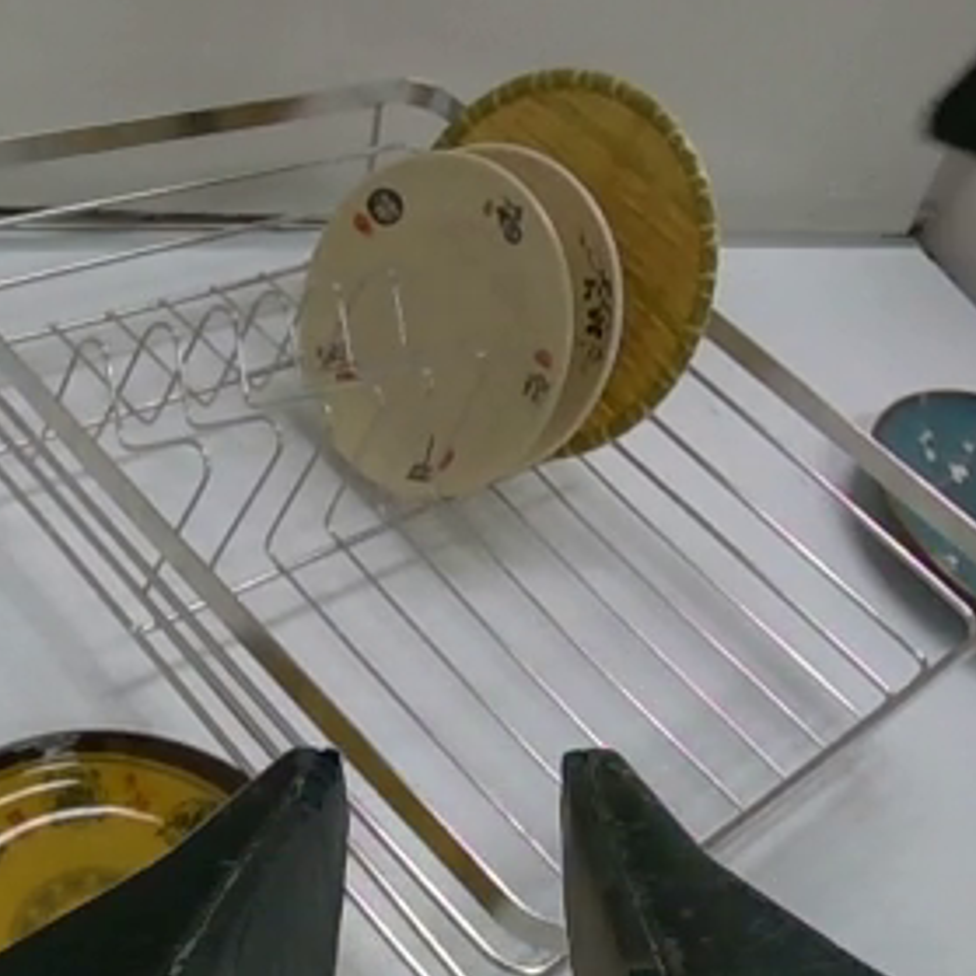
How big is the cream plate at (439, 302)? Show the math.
Real span ≈ 14.8 cm
Edge pixels: (435, 155), (435, 494)
Span in pixels = 494 - 155 = 339 px
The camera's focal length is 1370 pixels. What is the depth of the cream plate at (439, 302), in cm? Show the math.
Depth = focal length × real span / span in pixels = 1370 × 14.8 / 339 = 59.8 cm
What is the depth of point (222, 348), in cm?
68.9
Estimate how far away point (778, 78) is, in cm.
88.7
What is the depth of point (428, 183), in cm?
60.0
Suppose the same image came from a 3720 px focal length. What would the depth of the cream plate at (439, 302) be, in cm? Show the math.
Depth = focal length × real span / span in pixels = 3720 × 14.8 / 339 = 162.4 cm
